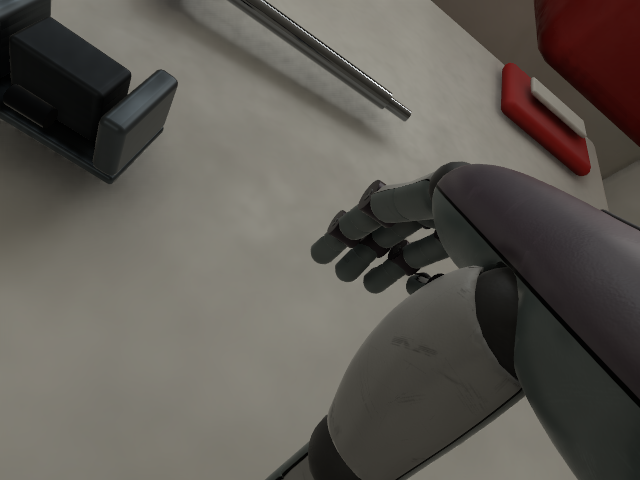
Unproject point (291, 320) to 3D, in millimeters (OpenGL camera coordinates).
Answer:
(-24, -67, -351)

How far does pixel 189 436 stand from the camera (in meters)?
0.272

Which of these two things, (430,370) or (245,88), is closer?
(430,370)

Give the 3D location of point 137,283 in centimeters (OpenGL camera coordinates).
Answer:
(-13.1, -3.1, -30.1)

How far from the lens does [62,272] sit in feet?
0.915

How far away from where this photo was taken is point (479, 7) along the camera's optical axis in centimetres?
222.1

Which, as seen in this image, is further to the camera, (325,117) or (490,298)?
(325,117)

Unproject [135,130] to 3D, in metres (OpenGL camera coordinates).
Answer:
(-0.117, 0.069, -0.266)

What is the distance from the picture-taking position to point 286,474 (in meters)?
0.112

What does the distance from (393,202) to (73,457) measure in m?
0.231

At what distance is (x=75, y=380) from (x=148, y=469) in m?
0.070

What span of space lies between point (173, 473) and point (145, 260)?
5.70 inches

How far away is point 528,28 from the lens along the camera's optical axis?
87.55 inches

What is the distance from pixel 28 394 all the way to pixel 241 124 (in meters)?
0.291

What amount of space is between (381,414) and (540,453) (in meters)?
0.440

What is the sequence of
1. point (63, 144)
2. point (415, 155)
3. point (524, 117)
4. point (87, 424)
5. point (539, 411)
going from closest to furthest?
point (539, 411) → point (87, 424) → point (63, 144) → point (415, 155) → point (524, 117)

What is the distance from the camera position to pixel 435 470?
13.98 inches

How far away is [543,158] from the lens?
2.586ft

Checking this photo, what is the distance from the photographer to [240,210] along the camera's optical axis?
1.235 ft

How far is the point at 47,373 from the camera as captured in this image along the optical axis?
250mm

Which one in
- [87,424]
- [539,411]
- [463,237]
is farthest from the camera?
[87,424]

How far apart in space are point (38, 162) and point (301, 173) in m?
0.229

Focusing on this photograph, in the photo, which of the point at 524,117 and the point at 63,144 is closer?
the point at 63,144
